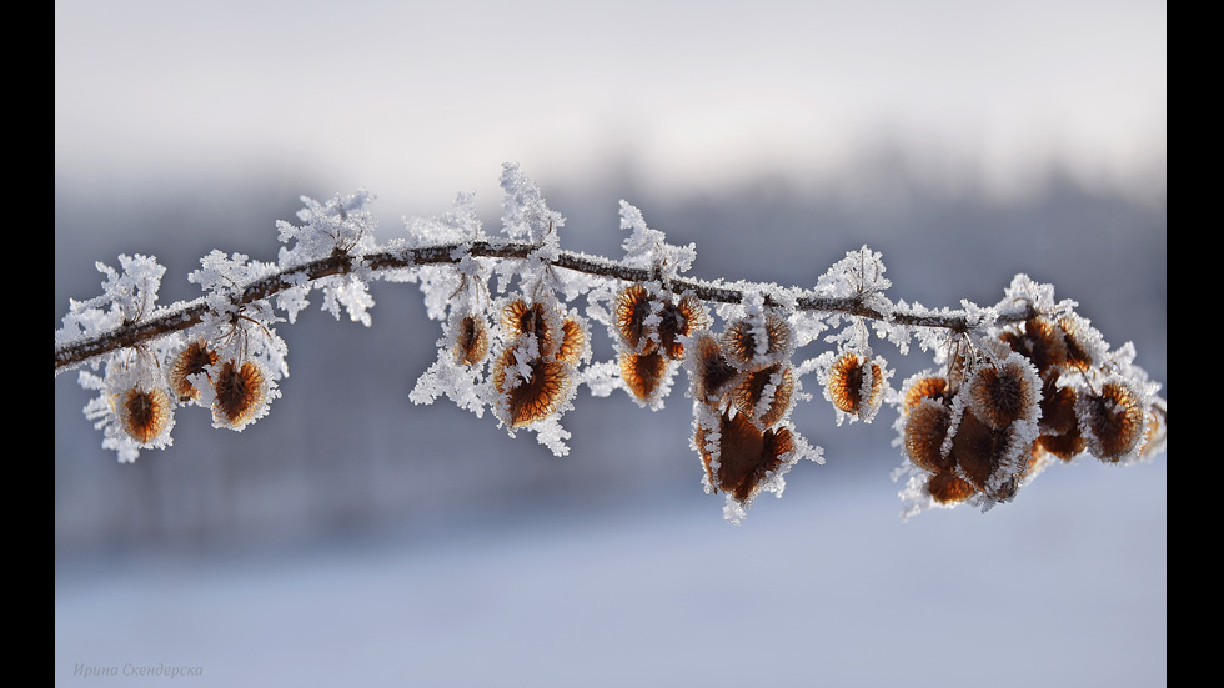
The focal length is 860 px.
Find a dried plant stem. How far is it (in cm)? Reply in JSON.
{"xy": [490, 249], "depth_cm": 8.9}
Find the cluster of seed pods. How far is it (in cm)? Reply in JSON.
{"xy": [1023, 410], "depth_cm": 9.3}
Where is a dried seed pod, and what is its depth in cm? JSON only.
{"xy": [742, 455], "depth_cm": 9.1}
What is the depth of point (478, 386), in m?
0.09
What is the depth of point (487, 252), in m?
0.09
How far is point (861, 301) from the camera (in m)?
0.09
